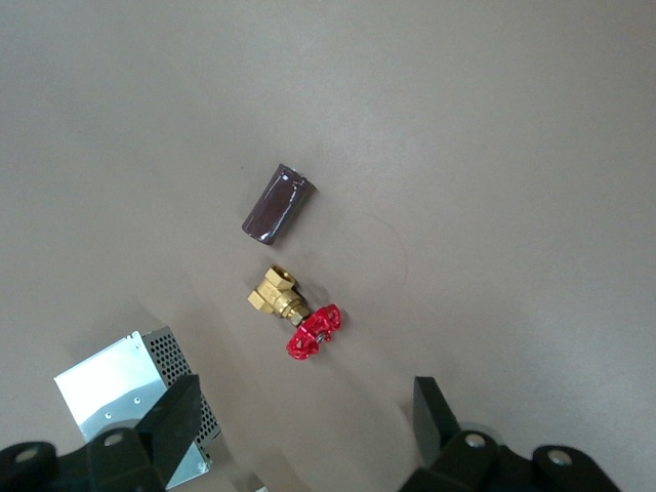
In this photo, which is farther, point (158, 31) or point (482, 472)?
point (158, 31)

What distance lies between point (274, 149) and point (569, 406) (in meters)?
0.311

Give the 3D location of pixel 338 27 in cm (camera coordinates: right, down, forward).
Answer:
(0.6, -18.1, 31.9)

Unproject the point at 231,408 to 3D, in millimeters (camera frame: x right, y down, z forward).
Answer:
(-90, 143, 357)

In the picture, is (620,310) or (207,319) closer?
(620,310)

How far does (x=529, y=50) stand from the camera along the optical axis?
11.57 inches

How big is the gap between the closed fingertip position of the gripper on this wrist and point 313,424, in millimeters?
199

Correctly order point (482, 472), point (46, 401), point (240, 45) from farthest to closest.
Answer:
point (46, 401) → point (240, 45) → point (482, 472)

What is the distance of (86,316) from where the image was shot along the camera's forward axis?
1.248 ft

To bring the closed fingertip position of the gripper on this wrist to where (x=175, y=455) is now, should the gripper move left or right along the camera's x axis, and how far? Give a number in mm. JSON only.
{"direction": "left", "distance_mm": 41}

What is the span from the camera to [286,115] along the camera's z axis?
1.089 feet

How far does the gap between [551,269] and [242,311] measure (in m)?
0.254

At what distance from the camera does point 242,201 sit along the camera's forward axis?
0.344m

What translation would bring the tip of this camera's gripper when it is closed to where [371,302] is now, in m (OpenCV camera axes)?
(0.043, -0.019, 0.163)

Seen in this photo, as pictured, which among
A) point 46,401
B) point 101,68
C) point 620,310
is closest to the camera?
point 620,310

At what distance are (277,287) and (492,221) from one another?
0.176 meters

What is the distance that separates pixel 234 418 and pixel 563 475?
12.47 inches

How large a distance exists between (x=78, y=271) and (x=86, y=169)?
0.319ft

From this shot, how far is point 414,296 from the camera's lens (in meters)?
0.320

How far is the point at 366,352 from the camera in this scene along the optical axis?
12.99 inches

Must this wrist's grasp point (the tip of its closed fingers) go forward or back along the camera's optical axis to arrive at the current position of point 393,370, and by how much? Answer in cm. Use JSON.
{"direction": "forward", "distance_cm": 16.2}

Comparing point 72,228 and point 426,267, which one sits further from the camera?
point 72,228

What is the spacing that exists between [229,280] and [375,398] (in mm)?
161

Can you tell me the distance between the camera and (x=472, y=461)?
0.321 ft

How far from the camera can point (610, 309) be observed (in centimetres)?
29.3

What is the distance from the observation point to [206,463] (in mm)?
325

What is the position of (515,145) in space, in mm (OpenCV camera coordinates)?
(139, -80, 299)
